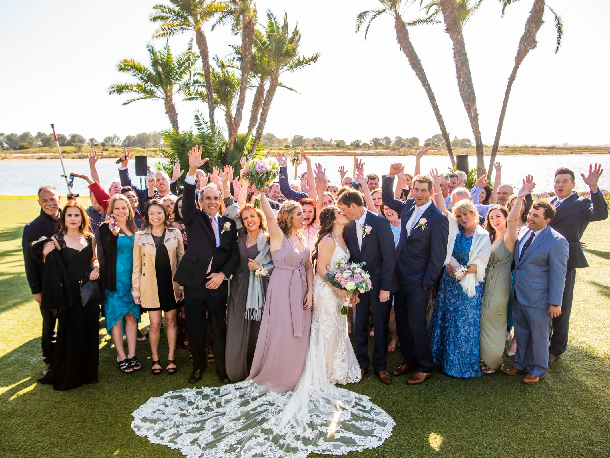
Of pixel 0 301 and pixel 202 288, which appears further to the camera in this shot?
pixel 0 301

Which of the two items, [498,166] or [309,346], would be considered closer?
[309,346]

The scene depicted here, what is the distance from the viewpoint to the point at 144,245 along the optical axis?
16.5 ft

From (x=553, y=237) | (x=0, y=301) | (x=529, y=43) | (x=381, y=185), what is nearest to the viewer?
(x=553, y=237)

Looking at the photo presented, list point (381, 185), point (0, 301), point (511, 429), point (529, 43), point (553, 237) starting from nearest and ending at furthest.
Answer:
point (511, 429)
point (553, 237)
point (381, 185)
point (0, 301)
point (529, 43)

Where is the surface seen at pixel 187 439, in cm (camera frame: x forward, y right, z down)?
(380, -113, 202)

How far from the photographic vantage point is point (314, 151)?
54.2 m

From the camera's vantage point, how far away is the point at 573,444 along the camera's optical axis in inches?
146

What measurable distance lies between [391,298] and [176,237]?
2.93 metres

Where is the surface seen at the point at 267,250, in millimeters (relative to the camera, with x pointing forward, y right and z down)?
(5010, -480, 267)

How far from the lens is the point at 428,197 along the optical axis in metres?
4.93

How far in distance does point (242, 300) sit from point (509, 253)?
3505 millimetres

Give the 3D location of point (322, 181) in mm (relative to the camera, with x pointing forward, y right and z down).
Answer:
(5947, 261, -713)

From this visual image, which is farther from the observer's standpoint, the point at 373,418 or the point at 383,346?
the point at 383,346

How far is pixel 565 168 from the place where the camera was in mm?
5599

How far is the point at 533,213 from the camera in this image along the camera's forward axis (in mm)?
4864

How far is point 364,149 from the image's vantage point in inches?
2426

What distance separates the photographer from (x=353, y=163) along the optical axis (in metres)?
7.17

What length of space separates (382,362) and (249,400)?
5.65 ft

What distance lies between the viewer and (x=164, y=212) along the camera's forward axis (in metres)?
5.12

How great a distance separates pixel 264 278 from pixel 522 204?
134 inches

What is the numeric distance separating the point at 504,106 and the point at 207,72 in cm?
1380

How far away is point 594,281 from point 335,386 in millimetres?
7176
